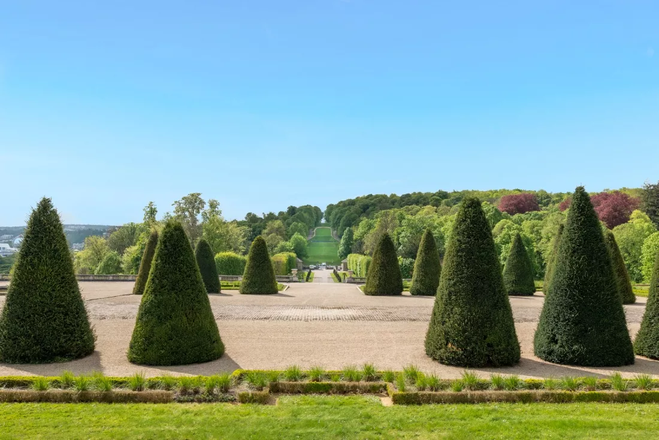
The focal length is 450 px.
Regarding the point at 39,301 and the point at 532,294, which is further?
the point at 532,294

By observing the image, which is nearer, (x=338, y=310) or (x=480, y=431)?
(x=480, y=431)

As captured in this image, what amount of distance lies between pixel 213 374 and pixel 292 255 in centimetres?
5603

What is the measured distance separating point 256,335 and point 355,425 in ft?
27.3

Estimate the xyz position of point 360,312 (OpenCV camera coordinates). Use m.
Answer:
(1.38, 4.13, 20.11)

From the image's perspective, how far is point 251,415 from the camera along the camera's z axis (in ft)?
24.2

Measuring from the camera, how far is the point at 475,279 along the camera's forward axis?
10.8 meters

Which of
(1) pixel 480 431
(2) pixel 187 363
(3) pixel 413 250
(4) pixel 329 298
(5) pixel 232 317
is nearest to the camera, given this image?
(1) pixel 480 431

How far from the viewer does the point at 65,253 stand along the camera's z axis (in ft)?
37.8

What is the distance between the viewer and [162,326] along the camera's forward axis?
34.7 ft

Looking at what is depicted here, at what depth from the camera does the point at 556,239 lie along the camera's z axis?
27.7 meters

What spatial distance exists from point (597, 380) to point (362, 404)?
480cm

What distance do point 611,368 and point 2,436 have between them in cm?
1220

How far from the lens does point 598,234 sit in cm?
1120

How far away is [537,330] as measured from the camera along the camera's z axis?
12094 mm

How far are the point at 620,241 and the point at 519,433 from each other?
138 feet

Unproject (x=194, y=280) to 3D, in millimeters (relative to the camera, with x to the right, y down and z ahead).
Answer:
(-3313, 1491, 11062)

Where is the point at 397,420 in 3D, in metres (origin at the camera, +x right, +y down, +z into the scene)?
(1.07, 3.16, 7.12)

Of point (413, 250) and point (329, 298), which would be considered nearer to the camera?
point (329, 298)

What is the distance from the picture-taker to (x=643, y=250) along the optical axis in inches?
1490

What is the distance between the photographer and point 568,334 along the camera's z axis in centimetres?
1102

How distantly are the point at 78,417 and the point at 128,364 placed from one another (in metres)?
3.75

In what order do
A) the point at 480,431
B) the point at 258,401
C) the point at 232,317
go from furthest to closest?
the point at 232,317
the point at 258,401
the point at 480,431
